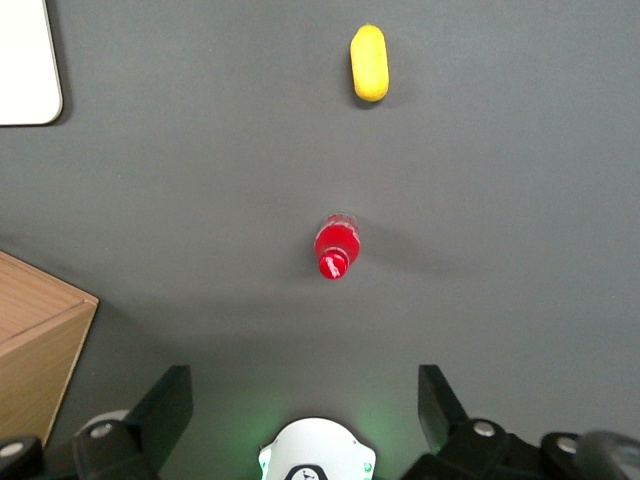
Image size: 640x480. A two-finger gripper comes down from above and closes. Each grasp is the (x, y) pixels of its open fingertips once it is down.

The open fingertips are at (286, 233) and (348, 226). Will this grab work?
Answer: No

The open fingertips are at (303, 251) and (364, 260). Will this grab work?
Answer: Yes

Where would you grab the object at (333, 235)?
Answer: [[309, 248], [360, 254]]

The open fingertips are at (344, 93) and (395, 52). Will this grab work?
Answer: Yes

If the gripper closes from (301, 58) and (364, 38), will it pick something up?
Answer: No

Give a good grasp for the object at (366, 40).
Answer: [[344, 70], [393, 63]]

